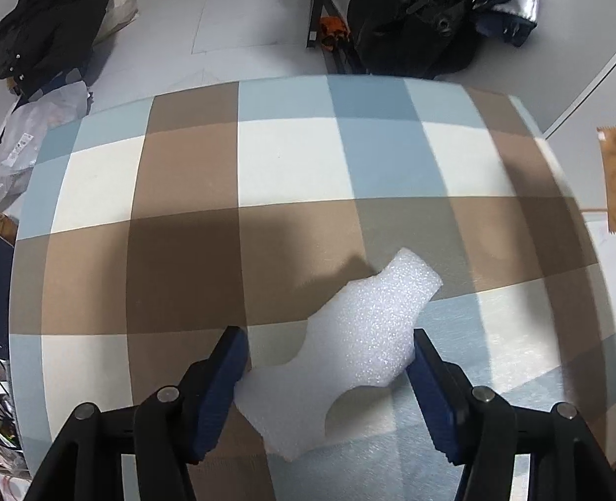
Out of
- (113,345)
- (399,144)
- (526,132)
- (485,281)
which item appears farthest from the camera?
(526,132)

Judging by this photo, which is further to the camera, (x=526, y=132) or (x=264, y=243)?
(x=526, y=132)

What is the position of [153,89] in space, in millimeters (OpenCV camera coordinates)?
(-477, -492, 755)

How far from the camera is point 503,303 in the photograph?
155 millimetres

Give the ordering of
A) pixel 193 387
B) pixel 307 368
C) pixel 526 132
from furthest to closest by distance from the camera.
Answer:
1. pixel 526 132
2. pixel 307 368
3. pixel 193 387

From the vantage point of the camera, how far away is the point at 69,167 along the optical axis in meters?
0.159

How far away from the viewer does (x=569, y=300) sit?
159 millimetres

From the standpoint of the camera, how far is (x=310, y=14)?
0.741m

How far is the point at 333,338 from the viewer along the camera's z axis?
0.106 metres

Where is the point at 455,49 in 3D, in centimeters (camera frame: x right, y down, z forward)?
(20.3, -28.5, 32.5)

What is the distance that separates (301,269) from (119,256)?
0.099 metres

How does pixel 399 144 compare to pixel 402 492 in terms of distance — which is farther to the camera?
pixel 399 144

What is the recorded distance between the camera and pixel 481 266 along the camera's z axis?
0.530 feet

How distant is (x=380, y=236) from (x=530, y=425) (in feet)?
0.396

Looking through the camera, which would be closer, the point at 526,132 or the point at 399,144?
the point at 399,144

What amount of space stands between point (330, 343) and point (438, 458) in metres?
0.098

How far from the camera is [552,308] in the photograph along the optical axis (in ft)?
0.513

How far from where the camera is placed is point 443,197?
0.576 feet

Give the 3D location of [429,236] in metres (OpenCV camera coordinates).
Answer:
(0.070, -0.008, 0.165)

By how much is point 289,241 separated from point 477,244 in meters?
0.113

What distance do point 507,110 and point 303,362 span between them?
27.9 centimetres

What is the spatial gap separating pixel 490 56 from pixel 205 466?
54.9 centimetres

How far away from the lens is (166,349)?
0.130 metres
